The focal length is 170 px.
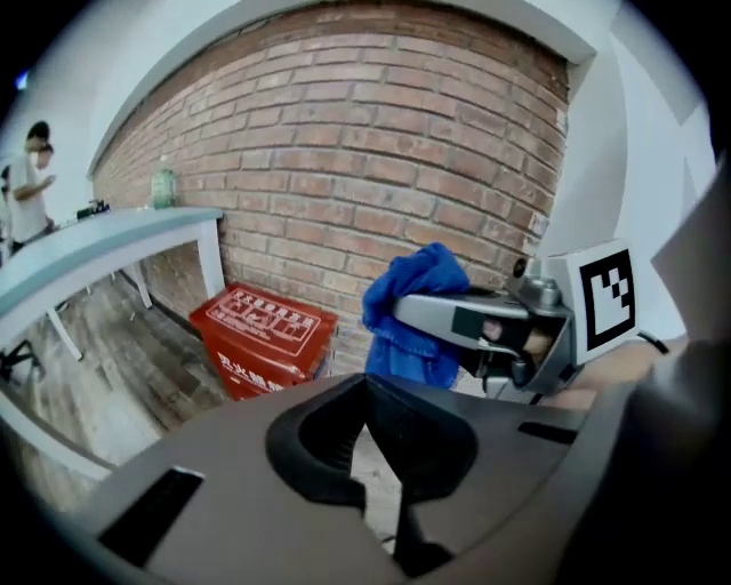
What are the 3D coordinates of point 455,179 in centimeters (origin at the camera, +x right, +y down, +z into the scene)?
(20.2, -24.6, 32.2)

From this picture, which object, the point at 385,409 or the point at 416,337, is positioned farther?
the point at 416,337

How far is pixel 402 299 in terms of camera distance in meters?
0.123

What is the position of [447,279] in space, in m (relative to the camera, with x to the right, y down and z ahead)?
(0.059, -0.008, 0.116)

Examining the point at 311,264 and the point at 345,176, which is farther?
the point at 311,264

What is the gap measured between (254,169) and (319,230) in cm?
27.3

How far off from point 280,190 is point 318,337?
0.397 meters

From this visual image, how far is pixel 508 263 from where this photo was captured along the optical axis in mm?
370

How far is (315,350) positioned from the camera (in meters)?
0.364

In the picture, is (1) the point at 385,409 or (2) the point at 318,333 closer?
(1) the point at 385,409

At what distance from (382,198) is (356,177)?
0.251ft

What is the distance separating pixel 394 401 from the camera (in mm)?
77

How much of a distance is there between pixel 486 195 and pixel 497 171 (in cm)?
6.5

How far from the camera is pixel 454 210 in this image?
0.351m

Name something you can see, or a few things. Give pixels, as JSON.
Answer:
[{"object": "person", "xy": [24, 183]}]

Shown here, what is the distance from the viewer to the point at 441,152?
302 millimetres

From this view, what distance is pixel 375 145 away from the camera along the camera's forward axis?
321 millimetres

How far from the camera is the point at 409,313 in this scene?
0.122m
